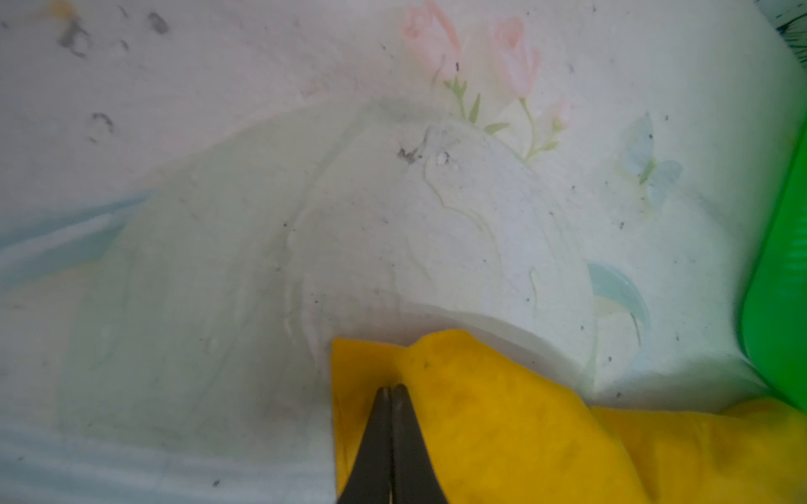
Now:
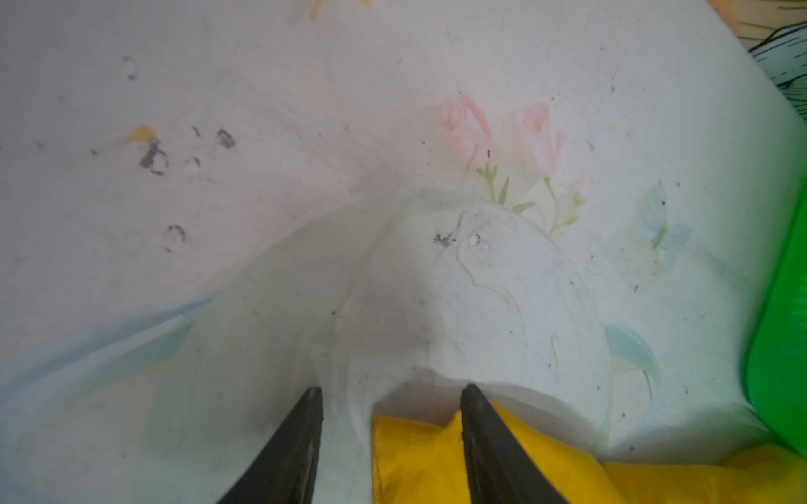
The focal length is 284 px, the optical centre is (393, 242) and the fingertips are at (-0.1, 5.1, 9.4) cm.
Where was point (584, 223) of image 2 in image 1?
[564, 150]
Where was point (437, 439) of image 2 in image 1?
[400, 360]
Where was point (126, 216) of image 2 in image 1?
[44, 99]
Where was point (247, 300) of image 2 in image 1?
[186, 203]
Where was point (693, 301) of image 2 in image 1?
[684, 243]
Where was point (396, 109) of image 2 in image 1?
[352, 9]
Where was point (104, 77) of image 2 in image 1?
out of view
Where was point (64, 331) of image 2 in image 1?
out of view
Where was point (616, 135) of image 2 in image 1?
[599, 59]
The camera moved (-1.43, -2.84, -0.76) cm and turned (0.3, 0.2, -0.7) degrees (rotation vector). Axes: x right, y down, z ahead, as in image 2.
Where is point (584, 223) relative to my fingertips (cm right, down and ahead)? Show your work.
In image 1: (564, 150)
Lens distortion: small
With the camera's turn undone = (564, 150) rotated by (-0.3, -0.2, 0.7) degrees = (563, 154)
Parallax in y = 154 − 223 = -69 px
Pixels from centre = 154 − 242 = -88 px
Depth = (focal length × move down − pixels from centre × move ahead) ÷ parallax = (284 × (-2.84) − (-88) × (-0.76)) ÷ (-69) = (-806.56 − 66.88) ÷ (-69) = -873.44 ÷ (-69) = 12.7 cm
Right of the camera = (x − centre x) × depth ÷ focal length = (584 − 393) × 12.7 ÷ 284 = 8.5 cm
Down from the camera = (y − centre y) × depth ÷ focal length = (223 − 242) × 12.7 ÷ 284 = -0.8 cm
Offset = (right, down, depth) − fingertips = (8.5, -0.8, 12.7) − (-0.1, 5.1, 9.4) = (8.6, -5.9, 3.3) cm
Between the fingers? no
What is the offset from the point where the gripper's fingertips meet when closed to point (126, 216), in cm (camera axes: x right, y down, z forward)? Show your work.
In image 1: (44, 99)
Lens distortion: small
With the camera's turn undone = (44, 99) rotated by (-0.3, -0.2, 0.7) degrees = (44, 96)
Parallax in y = 96 − 216 = -120 px
Pixels from centre = 96 − 242 = -146 px
Depth = (focal length × move down − pixels from centre × move ahead) ÷ parallax = (284 × (-2.84) − (-146) × (-0.76)) ÷ (-120) = (-806.56 − 110.96) ÷ (-120) = -917.52 ÷ (-120) = 7.6 cm
Right of the camera = (x − centre x) × depth ÷ focal length = (126 − 393) × 7.6 ÷ 284 = -7.1 cm
Down from the camera = (y − centre y) × depth ÷ focal length = (216 − 242) × 7.6 ÷ 284 = -0.7 cm
Offset = (right, down, depth) − fingertips = (-7.1, -0.7, 7.6) − (-0.1, 5.1, 9.4) = (-7.0, -5.8, -1.8) cm
Between the fingers? no
